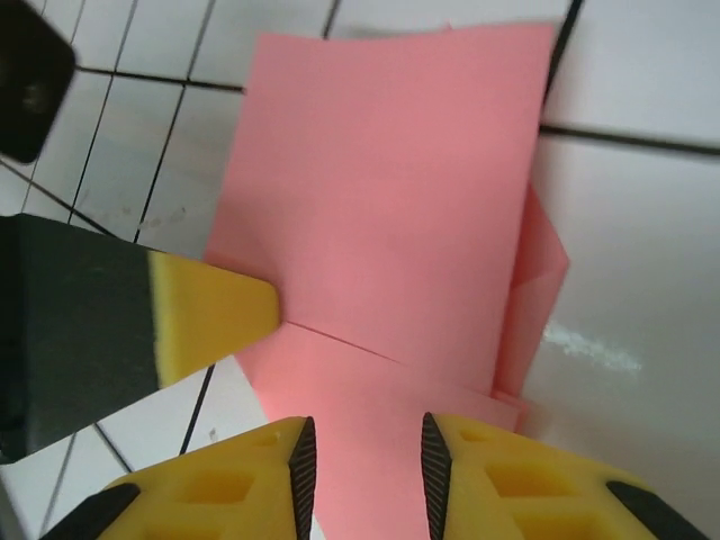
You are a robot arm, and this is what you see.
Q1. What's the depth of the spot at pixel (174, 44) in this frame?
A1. It's roughly 261 millimeters from the lens.

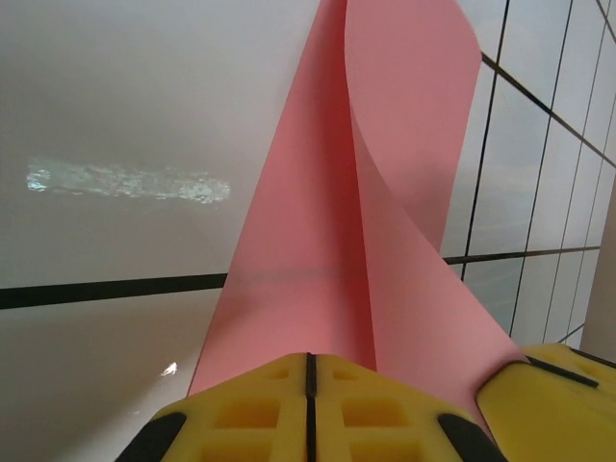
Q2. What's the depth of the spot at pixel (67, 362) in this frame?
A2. It's roughly 79 millimeters from the lens.

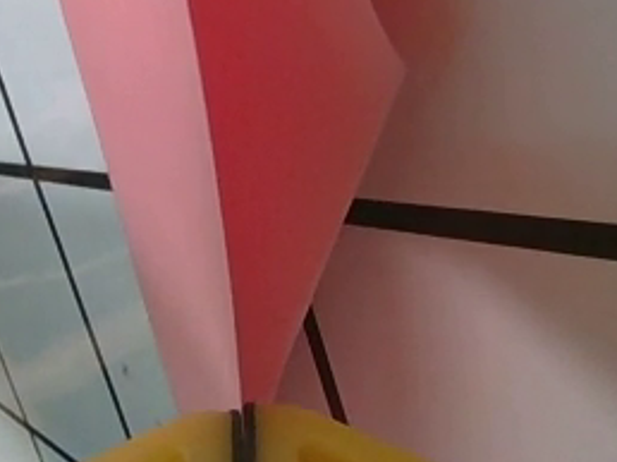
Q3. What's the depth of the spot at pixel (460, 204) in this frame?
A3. It's roughly 110 millimeters from the lens.

